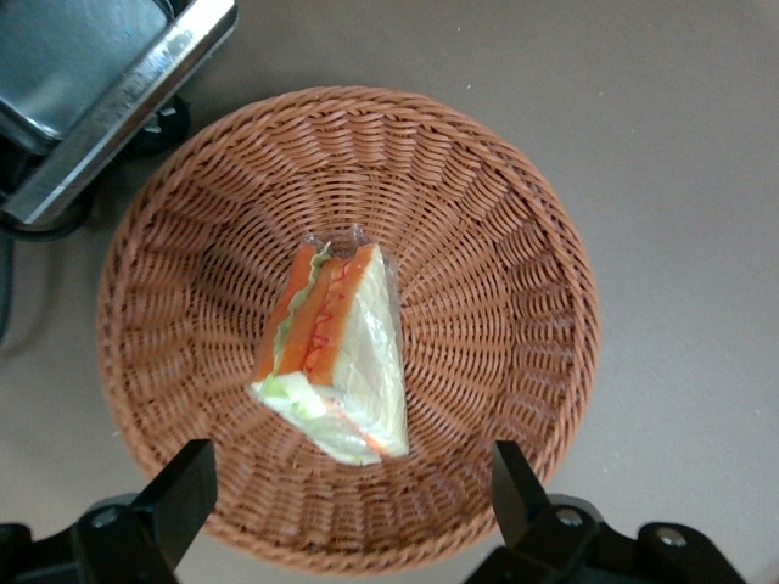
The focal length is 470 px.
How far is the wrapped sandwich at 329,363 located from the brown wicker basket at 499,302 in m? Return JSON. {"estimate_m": 0.153}
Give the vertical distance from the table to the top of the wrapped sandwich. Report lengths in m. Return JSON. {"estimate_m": 0.135}
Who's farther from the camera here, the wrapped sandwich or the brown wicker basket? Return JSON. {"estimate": "brown wicker basket"}
